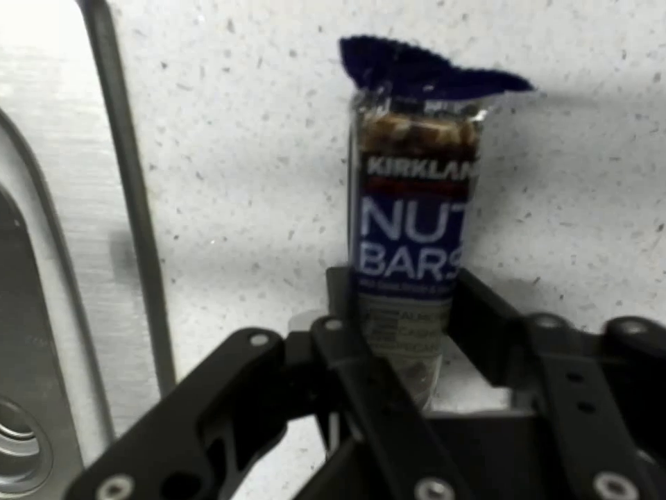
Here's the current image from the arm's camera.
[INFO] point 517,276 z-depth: 17.4 cm
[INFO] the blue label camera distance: 13.5 cm
